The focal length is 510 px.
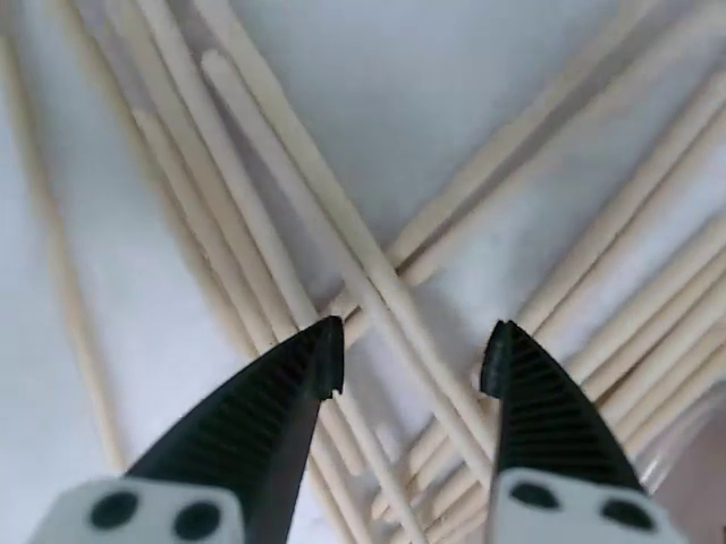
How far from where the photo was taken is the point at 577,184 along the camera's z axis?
12.1 cm

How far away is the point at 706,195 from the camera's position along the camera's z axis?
123mm

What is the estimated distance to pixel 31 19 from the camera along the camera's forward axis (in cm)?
10.3

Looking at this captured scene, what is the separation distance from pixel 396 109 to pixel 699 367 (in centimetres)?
10.9

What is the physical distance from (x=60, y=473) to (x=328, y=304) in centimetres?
10.1

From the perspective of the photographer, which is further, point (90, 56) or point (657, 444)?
point (657, 444)

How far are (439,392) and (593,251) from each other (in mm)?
55

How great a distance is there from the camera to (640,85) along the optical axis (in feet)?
0.365

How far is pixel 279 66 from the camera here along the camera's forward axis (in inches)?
4.25

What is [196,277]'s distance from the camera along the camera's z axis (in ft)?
0.411

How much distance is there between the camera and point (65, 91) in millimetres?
109

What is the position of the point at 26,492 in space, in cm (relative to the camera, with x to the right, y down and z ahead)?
(-10.7, 6.8, 15.8)

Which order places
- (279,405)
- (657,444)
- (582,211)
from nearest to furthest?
(279,405) → (582,211) → (657,444)

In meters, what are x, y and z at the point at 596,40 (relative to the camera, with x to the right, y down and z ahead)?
(0.047, -0.048, 0.107)

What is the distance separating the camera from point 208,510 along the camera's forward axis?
2.90 inches

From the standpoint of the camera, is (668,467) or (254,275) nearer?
(254,275)

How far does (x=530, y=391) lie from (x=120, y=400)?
11.1 cm
